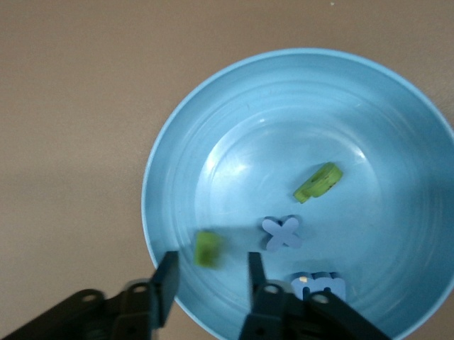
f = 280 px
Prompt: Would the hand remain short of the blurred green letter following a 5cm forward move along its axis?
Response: No.

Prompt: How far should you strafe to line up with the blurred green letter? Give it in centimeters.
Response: 0.5 left

